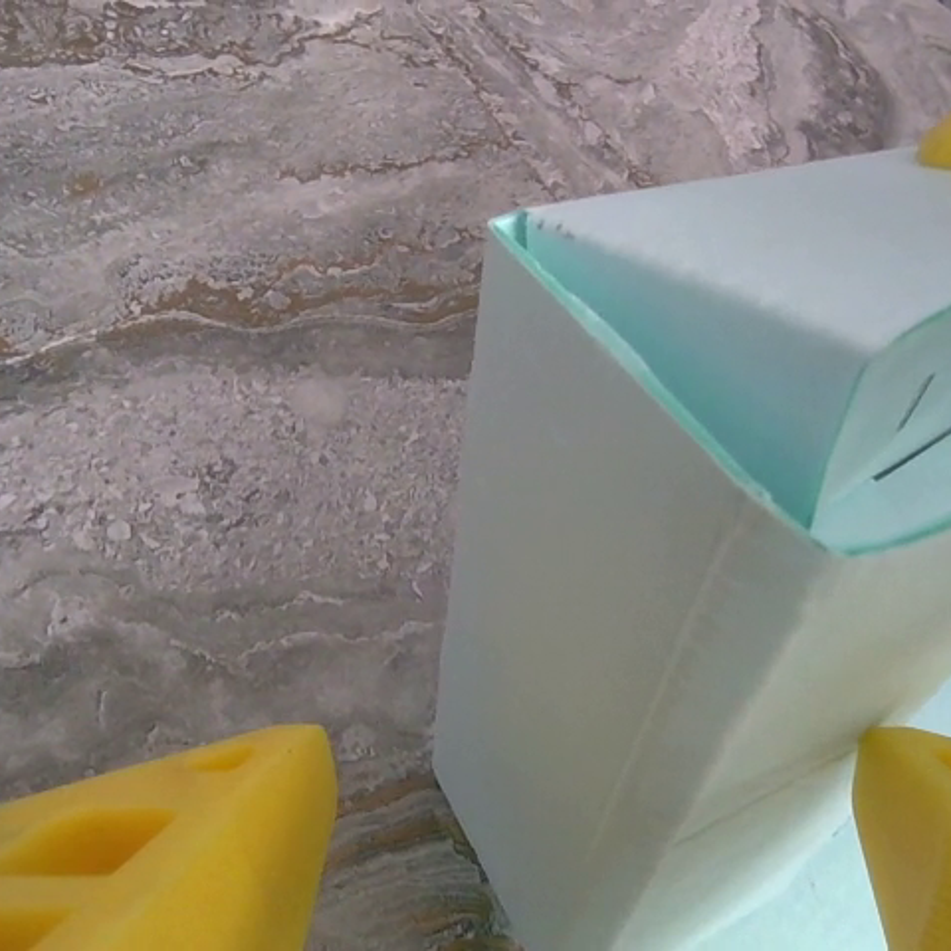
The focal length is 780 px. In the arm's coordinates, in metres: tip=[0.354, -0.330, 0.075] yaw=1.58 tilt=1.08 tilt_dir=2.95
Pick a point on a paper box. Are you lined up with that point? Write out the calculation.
Paper box: pixel (745, 526)
Going straight down, the gripper lands at: (593, 769)
Error right in the picture ≈ -0.007 m, ignoring height (the point only appears right of the landing spot because of the viewpoint)
Error up in the picture ≈ 0.005 m
Picture right, in the arm's axes = (cos(yaw), sin(yaw)) = (cos(1.58), sin(1.58)) = (-0.009, 1.000)
Picture up, in the arm's axes = (-sin(yaw), cos(yaw)) = (-1.000, -0.009)
Move = error right × picture right + error up × picture up = -0.007 × (-0.009, 1.000) + 0.005 × (-1.000, -0.009) = (-0.005, -0.007) m
New position = tip + move = (0.354, -0.330) + (-0.005, -0.007) = (0.349, -0.337) m
Length of the move = √((-0.005)² + (-0.007)²) = 0.009 m
Lined up (within 0.02 m)? 0.009 < 0.02, so yes
